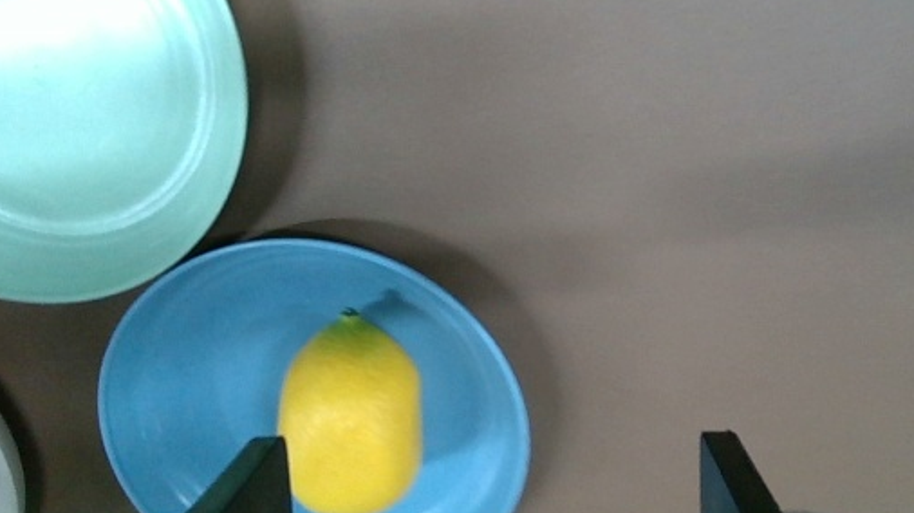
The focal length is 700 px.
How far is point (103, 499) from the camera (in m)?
0.363
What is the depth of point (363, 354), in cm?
29.2
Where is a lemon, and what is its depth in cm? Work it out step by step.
Pixel: (349, 419)
Edges: (279, 416), (421, 416)
Apparent span = 421 - 279 = 142 px
Physical span ≈ 5.8 cm
Depth = focal length · physical span / apparent span = 700 · 5.8 / 142 = 28.6 cm
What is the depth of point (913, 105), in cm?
28.7
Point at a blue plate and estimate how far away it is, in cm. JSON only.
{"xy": [177, 367], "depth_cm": 32.5}
